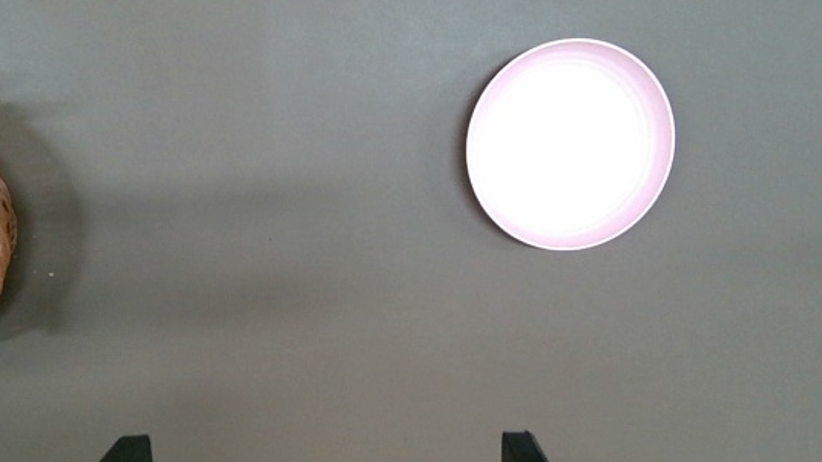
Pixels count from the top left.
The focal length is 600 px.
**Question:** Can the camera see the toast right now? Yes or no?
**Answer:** No.

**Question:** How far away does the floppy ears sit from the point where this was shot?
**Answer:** I don't see the floppy ears anywhere in the frame.

